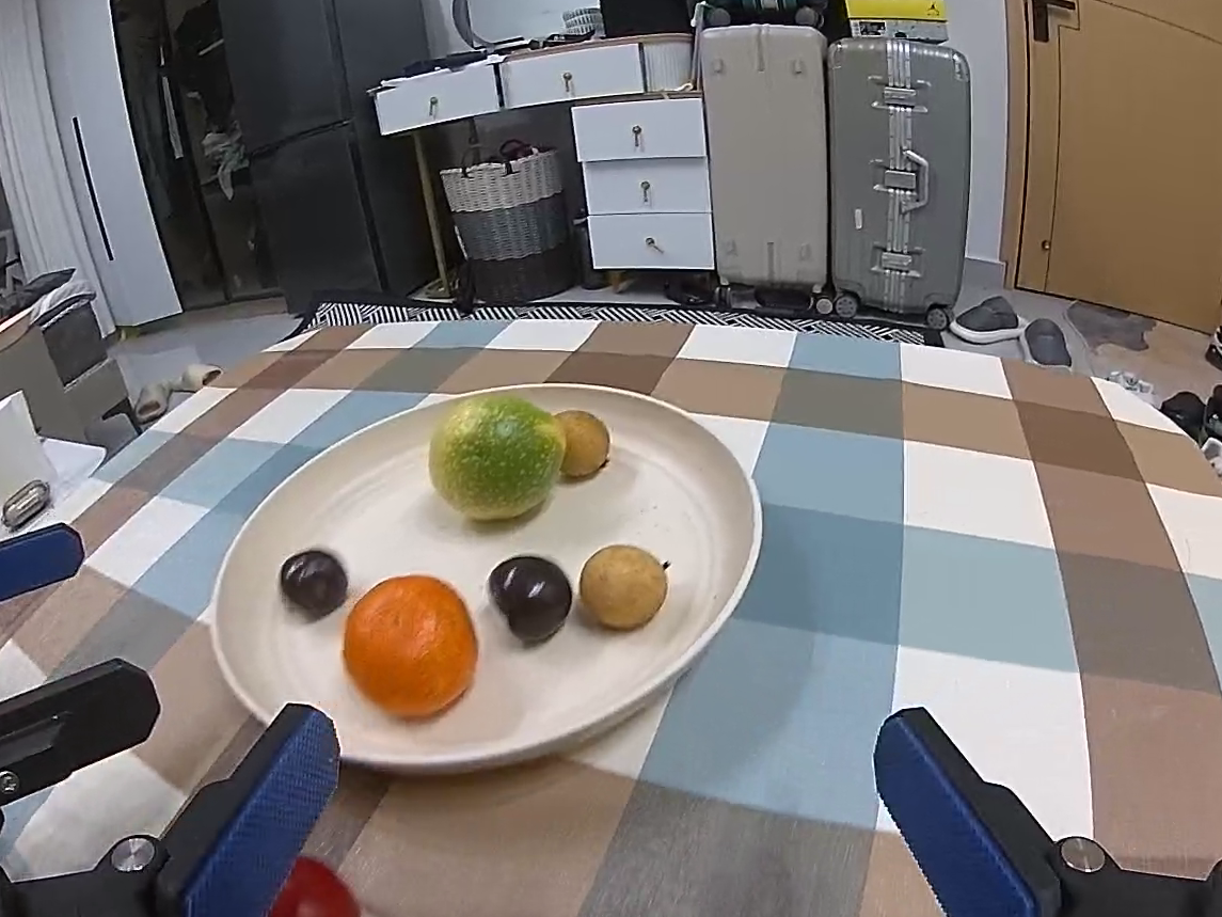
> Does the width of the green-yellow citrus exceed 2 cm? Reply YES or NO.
YES
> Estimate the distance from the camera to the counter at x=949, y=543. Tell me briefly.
22.5 cm from the camera.
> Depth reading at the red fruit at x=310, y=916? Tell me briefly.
11.8 cm from the camera.
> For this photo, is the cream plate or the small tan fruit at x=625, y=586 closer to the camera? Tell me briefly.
The small tan fruit, by the look of it.
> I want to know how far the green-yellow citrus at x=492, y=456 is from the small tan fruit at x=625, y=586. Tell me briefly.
About 7.1 cm apart.
